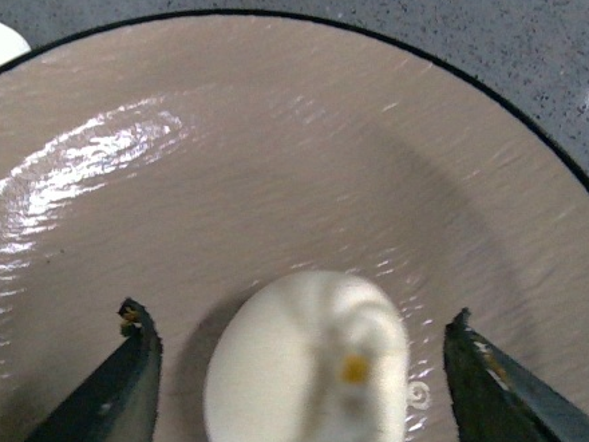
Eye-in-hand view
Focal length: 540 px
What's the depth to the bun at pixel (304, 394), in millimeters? 114 mm
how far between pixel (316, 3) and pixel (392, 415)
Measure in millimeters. 223 mm
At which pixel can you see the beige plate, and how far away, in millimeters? (221, 141), 182 mm
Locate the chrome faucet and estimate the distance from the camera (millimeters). no chrome faucet in view
